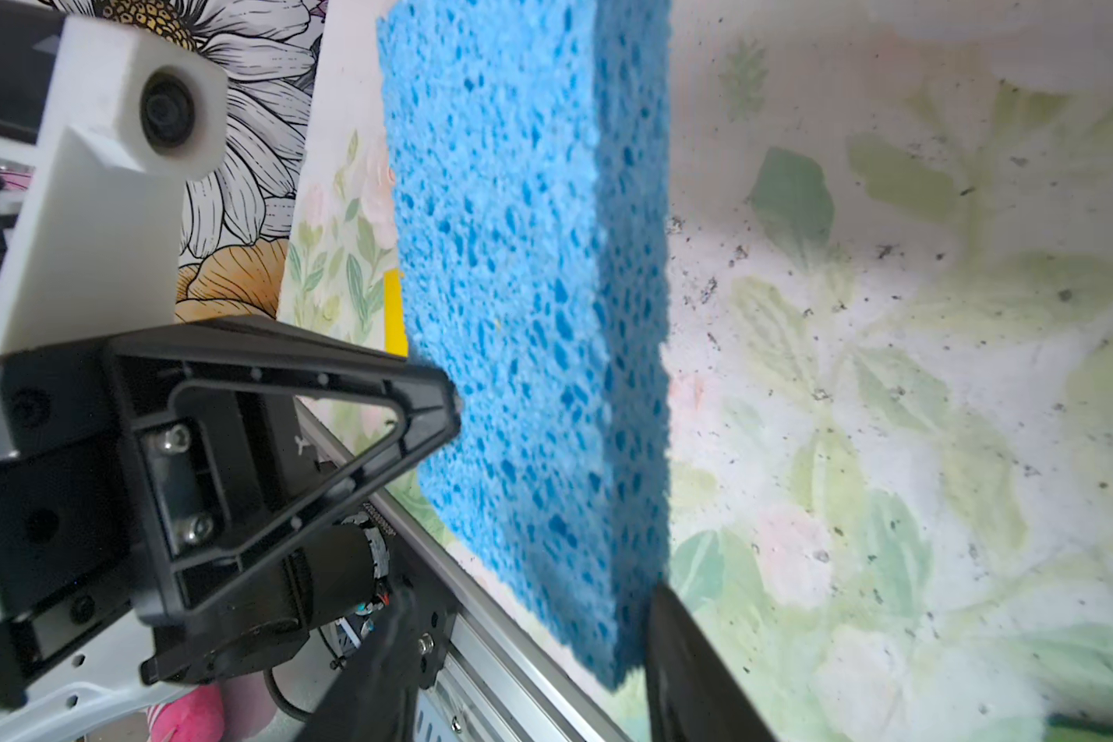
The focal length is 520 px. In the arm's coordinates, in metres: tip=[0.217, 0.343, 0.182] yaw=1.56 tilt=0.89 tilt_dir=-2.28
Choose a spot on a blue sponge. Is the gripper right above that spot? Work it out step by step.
Blue sponge: at (526, 43)
Spot straight below the gripper: (542, 609)
Gap right in the picture ≈ 0.016 m (measured parallel to the ground, though from here the point appears left of the landing spot)
Gap up in the picture ≈ 0.087 m
Picture right, in the arm's axes = (cos(yaw), sin(yaw)) = (cos(1.56), sin(1.56)) = (0.011, 1.000)
Picture up, in the arm's axes = (-sin(yaw), cos(yaw)) = (-1.000, 0.011)
Move = gap right × picture right + gap up × picture up = 0.016 × (0.011, 1.000) + 0.087 × (-1.000, 0.011) = (-0.087, 0.017) m
Target = tip + move = (0.217, 0.343) + (-0.087, 0.017) = (0.130, 0.360) m
Length of the move = √((-0.087)² + 0.017²) = 0.089 m
Lined up (within 0.02 m)? 0.089 ≥ 0.02, so no
